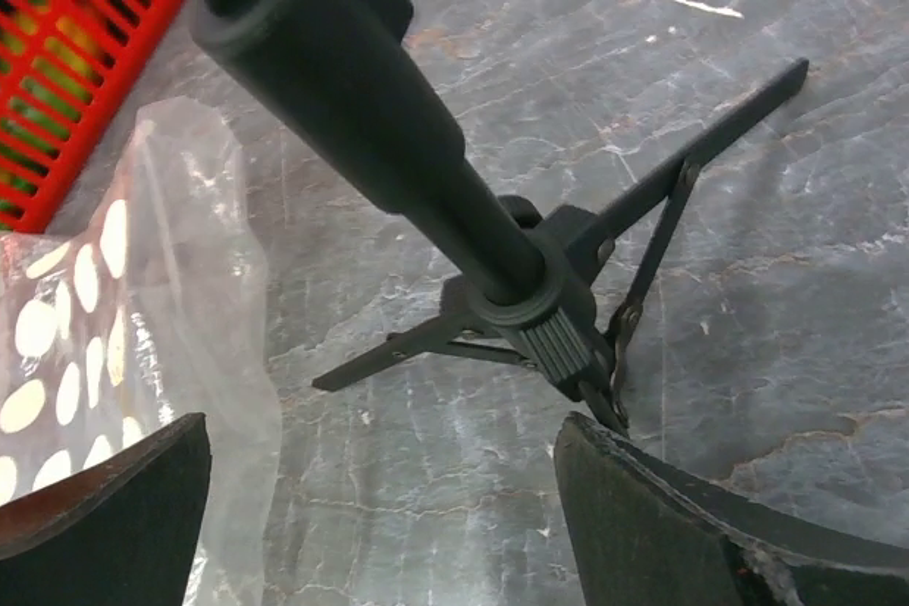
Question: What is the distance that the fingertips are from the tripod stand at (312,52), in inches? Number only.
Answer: 3.7

